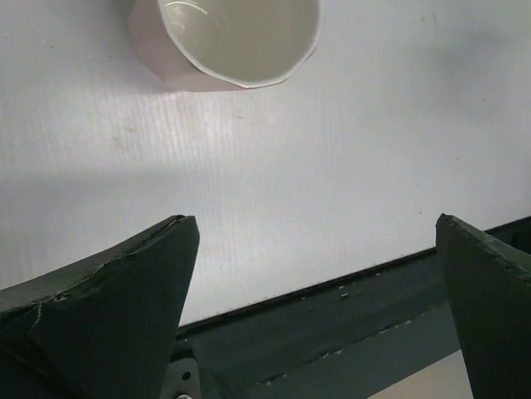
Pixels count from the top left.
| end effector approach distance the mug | 17.3 centimeters |
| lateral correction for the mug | left 6.0 centimeters |
